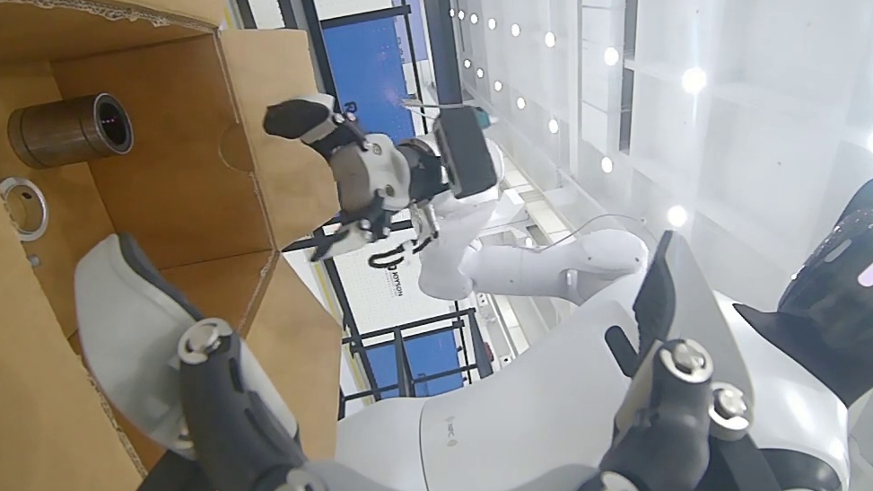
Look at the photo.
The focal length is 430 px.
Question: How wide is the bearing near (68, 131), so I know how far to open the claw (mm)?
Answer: ~50mm

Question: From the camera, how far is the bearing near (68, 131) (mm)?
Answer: ~321mm

